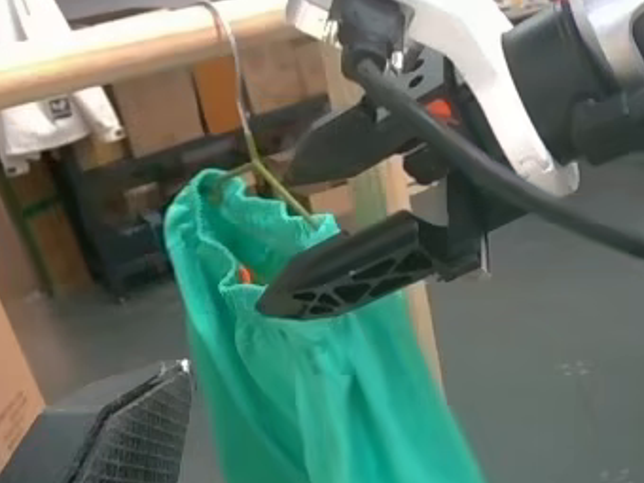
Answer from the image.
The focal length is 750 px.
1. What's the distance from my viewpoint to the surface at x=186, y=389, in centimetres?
10.3
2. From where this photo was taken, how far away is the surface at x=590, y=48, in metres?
0.226
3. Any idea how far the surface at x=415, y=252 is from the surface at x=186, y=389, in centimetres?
14.7
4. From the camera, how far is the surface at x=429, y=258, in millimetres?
243
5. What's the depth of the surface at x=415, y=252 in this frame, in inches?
9.5
